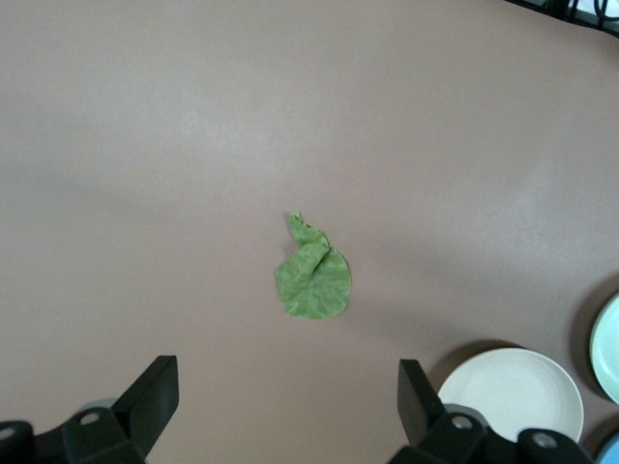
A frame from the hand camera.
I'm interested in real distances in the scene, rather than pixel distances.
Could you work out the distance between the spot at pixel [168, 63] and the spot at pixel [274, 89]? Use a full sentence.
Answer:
As the crow flies, the spot at pixel [168, 63] to the spot at pixel [274, 89] is 14.3 centimetres.
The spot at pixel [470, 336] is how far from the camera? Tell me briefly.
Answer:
The spot at pixel [470, 336] sits 51.6 centimetres from the camera.
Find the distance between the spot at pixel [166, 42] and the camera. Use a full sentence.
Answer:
The spot at pixel [166, 42] is at a depth of 48.5 centimetres.
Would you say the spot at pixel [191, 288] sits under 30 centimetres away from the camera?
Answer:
no
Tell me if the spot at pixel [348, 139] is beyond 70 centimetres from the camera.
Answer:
no
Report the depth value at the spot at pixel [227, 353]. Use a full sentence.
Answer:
Along the camera's viewing axis, the spot at pixel [227, 353] is 53.4 centimetres out.
